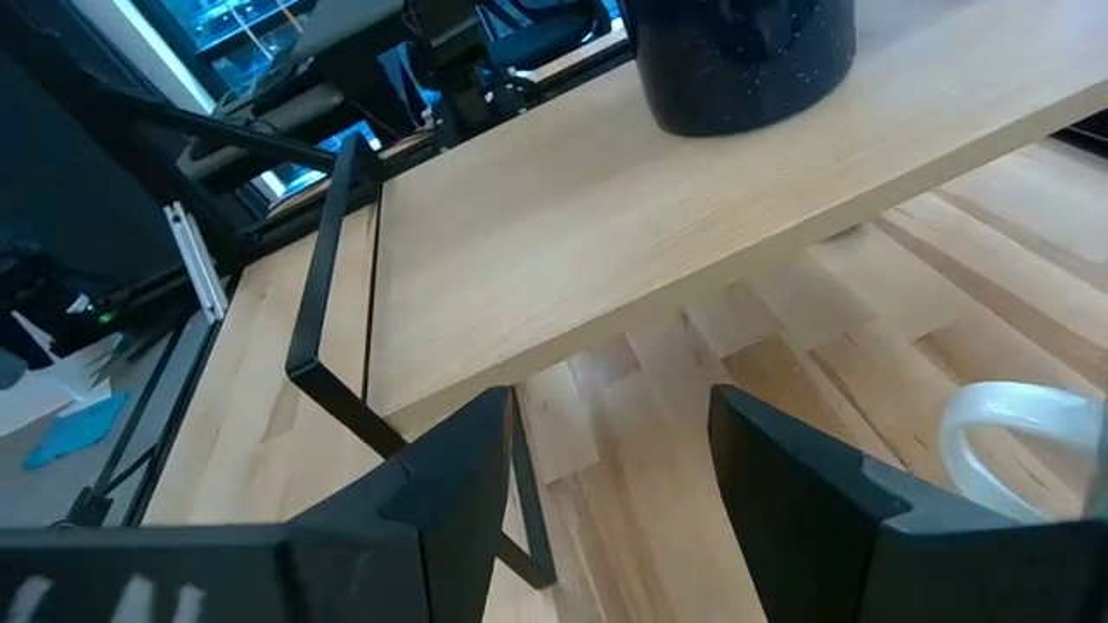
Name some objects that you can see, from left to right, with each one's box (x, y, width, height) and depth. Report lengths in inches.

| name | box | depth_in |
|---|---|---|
| black office chair | [476, 0, 135, 71] | 92.3 |
| dark blue speckled mug | [622, 0, 233, 137] | 8.5 |
| white mug | [940, 381, 166, 142] | 6.0 |

